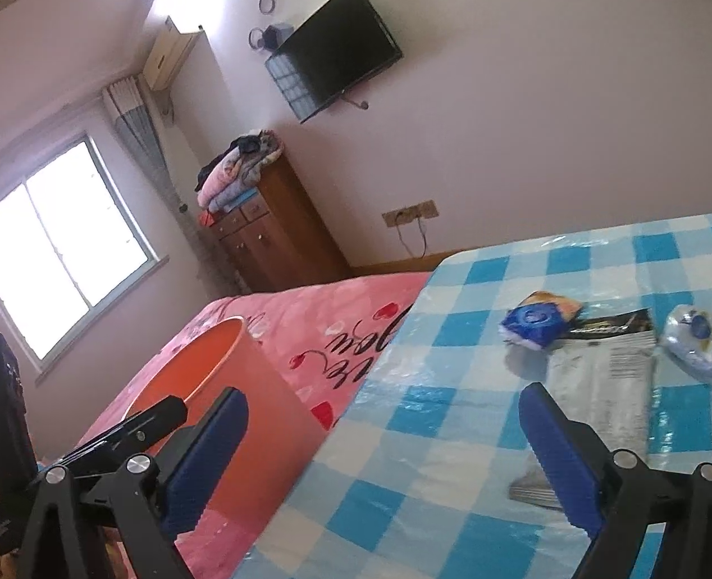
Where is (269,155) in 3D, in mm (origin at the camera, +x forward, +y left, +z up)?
(1912, 525, 793)

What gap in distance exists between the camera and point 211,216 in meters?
2.365

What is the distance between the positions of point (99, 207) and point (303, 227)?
6.054 ft

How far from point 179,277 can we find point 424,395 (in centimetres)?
277.2

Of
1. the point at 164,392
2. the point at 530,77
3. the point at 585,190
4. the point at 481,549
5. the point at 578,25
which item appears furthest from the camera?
the point at 585,190

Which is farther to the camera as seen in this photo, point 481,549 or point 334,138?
point 334,138

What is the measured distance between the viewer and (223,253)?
2.719 m

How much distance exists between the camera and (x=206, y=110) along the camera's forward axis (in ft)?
7.234

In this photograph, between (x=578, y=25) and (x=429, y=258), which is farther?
(x=429, y=258)

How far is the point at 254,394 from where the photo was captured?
0.316 meters

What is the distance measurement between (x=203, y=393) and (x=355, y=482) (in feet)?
0.506

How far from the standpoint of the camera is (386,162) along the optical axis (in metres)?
1.669

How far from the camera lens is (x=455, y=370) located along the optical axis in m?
0.326

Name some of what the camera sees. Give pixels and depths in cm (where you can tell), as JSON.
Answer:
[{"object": "flat silver-black packet", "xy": [606, 388], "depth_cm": 18.9}, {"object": "crumpled clear-blue wrapper", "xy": [707, 346]}, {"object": "blue wrapper", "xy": [539, 318], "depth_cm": 27.0}, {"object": "blue-checked table", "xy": [497, 512], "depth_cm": 18.5}]

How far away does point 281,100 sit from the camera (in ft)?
5.833

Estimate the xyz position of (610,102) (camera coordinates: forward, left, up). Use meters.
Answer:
(0.856, -0.897, 0.690)

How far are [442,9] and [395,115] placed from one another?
565 millimetres

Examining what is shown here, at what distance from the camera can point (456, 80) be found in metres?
1.184
